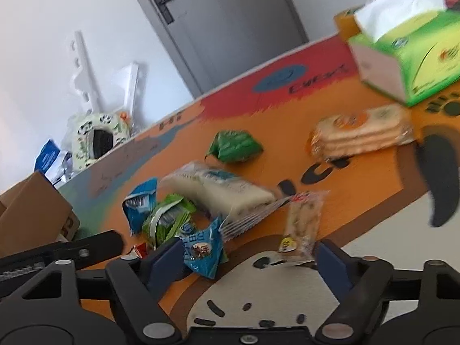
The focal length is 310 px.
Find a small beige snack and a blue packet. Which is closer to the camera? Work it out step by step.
Small beige snack: at (338, 136), depth ≈ 24.3 cm
Blue packet: at (139, 202), depth ≈ 28.9 cm
Compare the depths: 24.3 < 28.9
Answer: small beige snack
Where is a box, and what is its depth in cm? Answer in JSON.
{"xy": [435, 48], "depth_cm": 23.1}
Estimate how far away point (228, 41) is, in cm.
184.9
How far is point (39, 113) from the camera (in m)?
1.763
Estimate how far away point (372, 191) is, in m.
0.210
